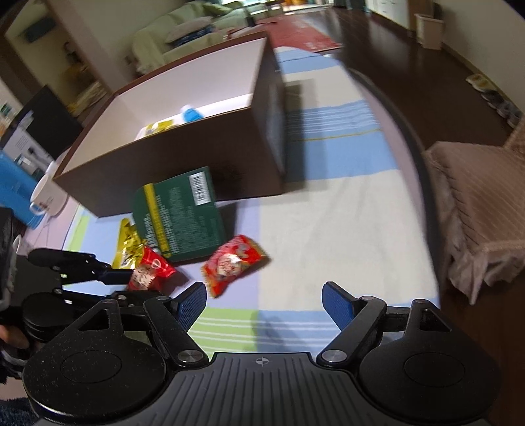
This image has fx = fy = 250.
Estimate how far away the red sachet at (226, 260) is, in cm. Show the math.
Actual size ≈ 3.7 cm
Opposite edges: (217, 249), (239, 275)
Apparent size = √((239 - 217)² + (275 - 249)²) = 34 px
Distance = focal length × actual size / apparent size = 250 × 3.7 / 34 = 27.2 cm
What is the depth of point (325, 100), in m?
0.370
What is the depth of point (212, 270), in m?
0.257
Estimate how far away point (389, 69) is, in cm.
155.9
